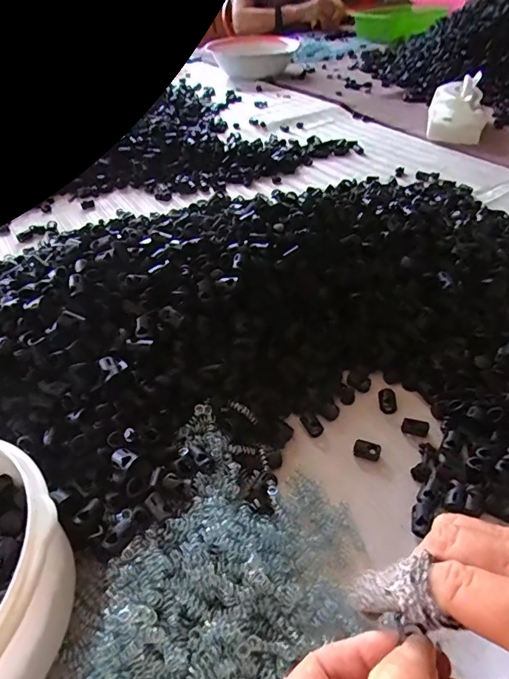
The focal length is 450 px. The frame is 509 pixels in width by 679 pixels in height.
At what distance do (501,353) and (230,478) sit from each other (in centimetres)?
25.1

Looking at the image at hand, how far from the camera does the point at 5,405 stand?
321mm

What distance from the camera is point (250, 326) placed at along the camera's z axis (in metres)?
0.385

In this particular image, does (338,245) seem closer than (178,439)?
No

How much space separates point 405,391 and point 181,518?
8.65 inches

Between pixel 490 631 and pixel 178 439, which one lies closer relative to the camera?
pixel 490 631

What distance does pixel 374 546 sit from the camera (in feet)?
0.973

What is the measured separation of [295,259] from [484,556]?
281 mm

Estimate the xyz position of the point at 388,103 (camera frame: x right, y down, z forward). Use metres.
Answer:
(0.272, -0.480, 0.916)

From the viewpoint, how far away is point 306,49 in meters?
1.258

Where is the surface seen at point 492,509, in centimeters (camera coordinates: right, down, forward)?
(16.1, 11.5, 30.6)

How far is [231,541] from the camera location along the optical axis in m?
0.265

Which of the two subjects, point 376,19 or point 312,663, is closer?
point 312,663

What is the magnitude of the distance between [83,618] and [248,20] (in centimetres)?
178.4

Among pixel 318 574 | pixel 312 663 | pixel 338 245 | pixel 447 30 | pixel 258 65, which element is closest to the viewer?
pixel 312 663

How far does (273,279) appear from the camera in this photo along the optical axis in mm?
400

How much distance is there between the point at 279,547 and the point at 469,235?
35.3cm

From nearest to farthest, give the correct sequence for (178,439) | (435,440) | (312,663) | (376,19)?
1. (312,663)
2. (178,439)
3. (435,440)
4. (376,19)

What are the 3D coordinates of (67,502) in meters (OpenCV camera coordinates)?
(-0.120, 0.104, 0.288)

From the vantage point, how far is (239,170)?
71.5 centimetres

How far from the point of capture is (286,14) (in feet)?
5.059

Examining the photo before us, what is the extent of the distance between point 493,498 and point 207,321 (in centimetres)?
24.3

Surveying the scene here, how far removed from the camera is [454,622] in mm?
171
